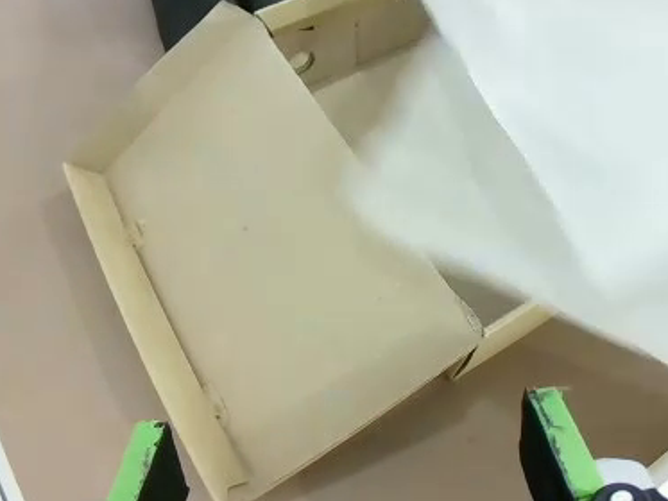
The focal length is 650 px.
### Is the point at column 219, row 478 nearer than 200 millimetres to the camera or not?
No.

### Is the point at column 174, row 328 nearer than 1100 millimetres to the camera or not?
Yes.

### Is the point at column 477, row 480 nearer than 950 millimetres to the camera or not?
Yes.

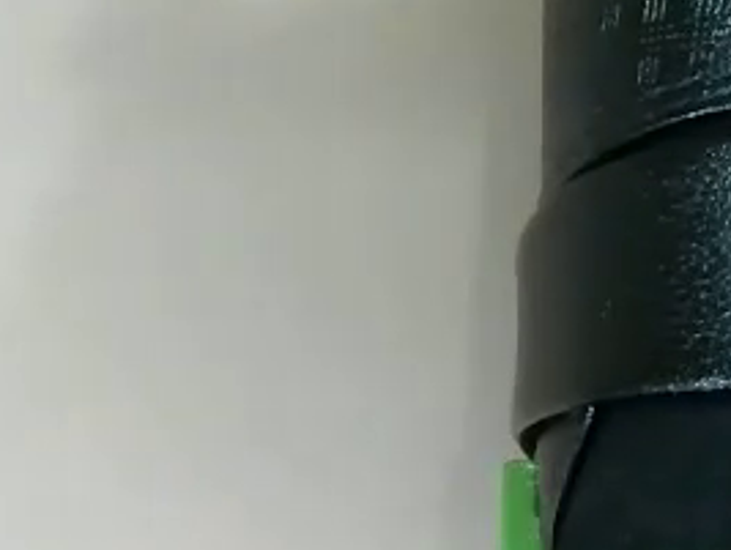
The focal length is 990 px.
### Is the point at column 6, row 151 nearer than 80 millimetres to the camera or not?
No.

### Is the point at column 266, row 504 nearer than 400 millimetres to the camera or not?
Yes.

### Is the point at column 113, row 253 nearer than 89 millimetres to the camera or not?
No.

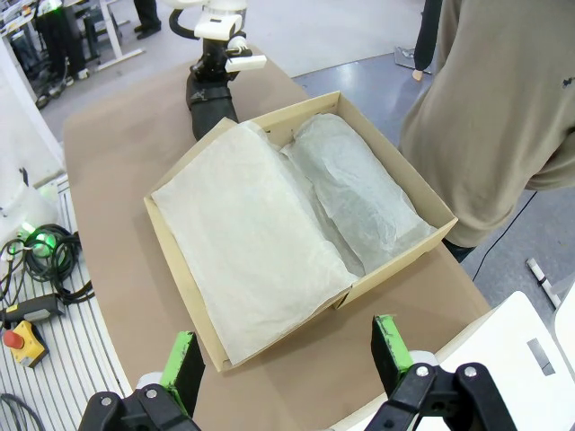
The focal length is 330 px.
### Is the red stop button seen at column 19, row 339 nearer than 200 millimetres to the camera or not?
No.

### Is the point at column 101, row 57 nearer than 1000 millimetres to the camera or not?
No.

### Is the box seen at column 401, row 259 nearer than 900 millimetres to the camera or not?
Yes.

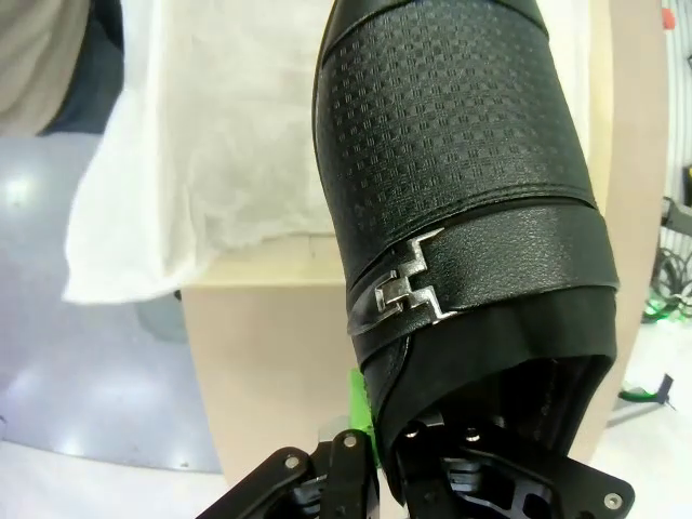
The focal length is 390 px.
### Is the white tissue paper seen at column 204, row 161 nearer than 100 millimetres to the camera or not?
No.

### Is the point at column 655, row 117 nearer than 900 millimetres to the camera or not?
Yes.

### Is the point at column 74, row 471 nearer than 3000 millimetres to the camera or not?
Yes.

